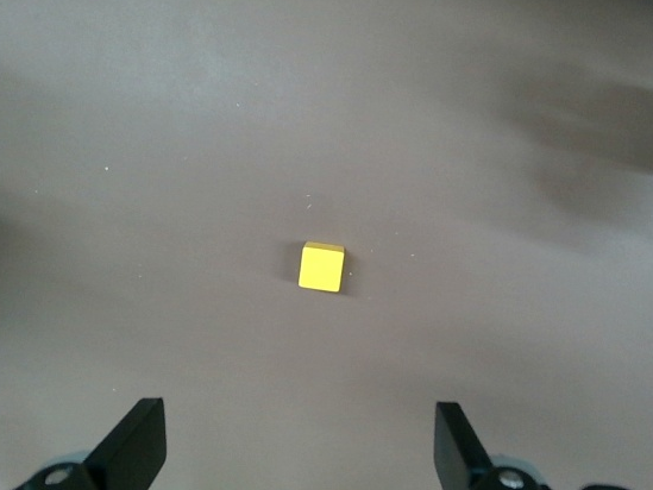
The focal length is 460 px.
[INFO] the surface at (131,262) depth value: 62.6 cm
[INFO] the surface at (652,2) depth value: 53.8 cm
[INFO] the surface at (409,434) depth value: 63.4 cm
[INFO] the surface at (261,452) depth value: 65.3 cm
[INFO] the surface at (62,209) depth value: 62.2 cm
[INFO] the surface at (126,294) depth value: 63.3 cm
